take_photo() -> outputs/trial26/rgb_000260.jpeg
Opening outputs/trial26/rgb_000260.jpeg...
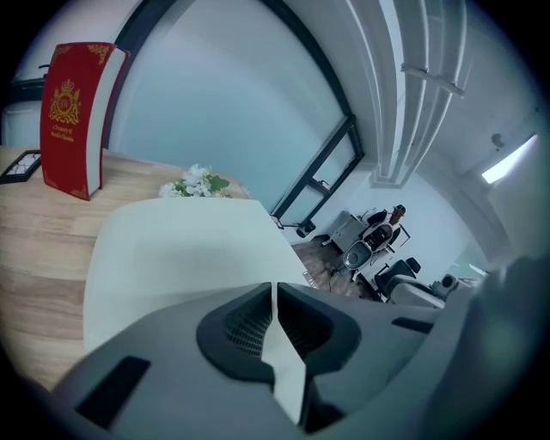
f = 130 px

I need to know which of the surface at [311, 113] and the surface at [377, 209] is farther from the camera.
surface at [377, 209]
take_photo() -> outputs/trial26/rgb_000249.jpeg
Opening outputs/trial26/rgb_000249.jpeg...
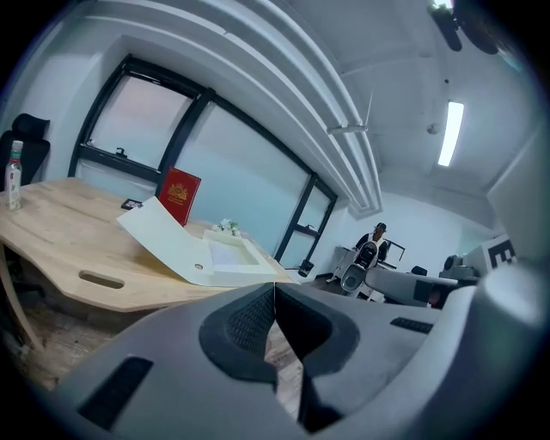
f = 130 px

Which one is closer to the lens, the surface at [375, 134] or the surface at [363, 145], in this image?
surface at [363, 145]
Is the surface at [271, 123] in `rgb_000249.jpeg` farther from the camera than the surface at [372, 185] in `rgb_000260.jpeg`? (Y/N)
N.
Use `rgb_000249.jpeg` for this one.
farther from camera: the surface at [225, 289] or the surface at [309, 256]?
surface at [309, 256]
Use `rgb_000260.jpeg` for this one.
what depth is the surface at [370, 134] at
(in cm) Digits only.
112.9
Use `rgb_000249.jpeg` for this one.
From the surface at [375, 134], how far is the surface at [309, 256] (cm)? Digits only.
295.4
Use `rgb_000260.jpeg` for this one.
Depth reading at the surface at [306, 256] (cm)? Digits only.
198.7
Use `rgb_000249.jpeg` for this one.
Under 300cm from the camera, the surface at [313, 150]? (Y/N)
Y.
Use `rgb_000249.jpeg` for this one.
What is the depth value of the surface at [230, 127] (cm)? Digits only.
108.8
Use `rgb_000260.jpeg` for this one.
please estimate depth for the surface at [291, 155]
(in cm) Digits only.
115.0
